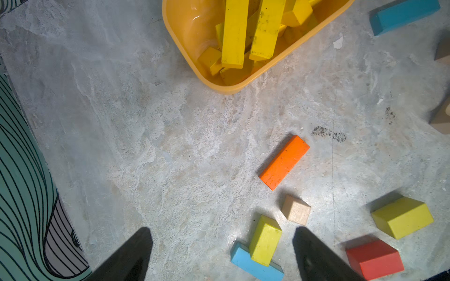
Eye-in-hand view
- the orange bar at pixel <296, 148> aperture needed: 3 centimeters.
- the orange bar at pixel <296, 148> camera range: 25 centimeters.
- camera-to-short yellow block at pixel <268, 232> distance: 24 centimeters.
- depth at the blue block at pixel <410, 11>: 24 centimeters.
- length (the orange bar at pixel <296, 148>): 9 centimeters.
